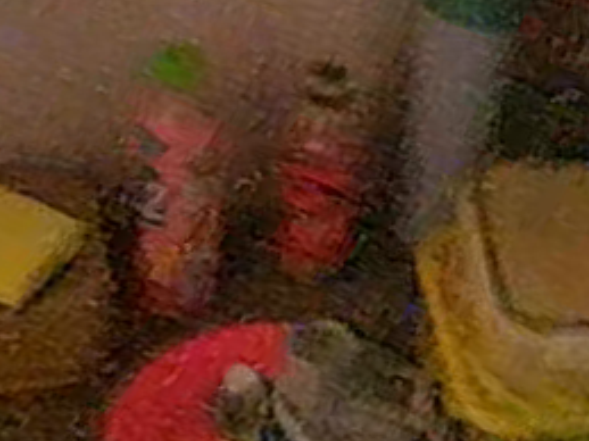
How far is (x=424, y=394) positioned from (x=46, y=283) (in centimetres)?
27.0

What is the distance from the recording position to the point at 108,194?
101.0 cm

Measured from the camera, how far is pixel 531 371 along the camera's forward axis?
93.9 centimetres

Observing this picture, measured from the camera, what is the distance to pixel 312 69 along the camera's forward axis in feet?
3.448

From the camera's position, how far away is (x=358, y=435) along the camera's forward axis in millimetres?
973

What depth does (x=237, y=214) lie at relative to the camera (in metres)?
1.061

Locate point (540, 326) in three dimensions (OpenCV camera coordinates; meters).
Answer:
(0.160, 0.069, 0.942)

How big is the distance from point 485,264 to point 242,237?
204mm

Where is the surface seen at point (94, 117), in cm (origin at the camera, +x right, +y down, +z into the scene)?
(-13.4, -6.9, 98.2)

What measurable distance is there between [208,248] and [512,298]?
239 mm

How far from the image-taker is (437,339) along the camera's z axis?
98.0 centimetres

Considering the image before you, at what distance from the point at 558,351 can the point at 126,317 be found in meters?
0.318

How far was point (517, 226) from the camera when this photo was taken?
0.956 m

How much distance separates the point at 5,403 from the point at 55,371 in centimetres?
4.2

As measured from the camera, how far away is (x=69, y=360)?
1058 millimetres

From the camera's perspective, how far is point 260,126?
105.1cm

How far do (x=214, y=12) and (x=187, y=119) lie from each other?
0.253 ft

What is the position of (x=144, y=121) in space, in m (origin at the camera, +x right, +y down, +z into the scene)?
(-0.102, -0.068, 0.998)
